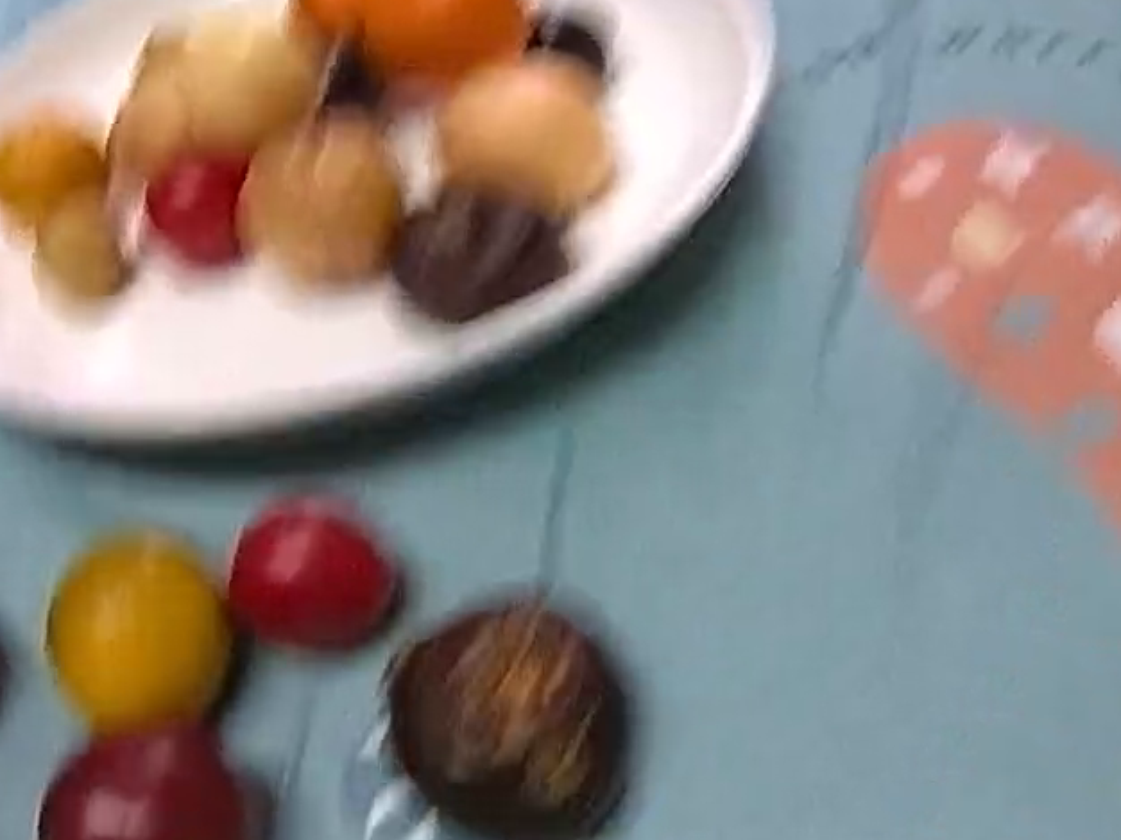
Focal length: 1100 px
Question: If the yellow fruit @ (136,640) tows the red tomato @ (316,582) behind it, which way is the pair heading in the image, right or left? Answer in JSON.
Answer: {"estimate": "left"}

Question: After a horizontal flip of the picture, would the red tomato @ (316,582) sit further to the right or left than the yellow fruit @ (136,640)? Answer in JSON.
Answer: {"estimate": "left"}

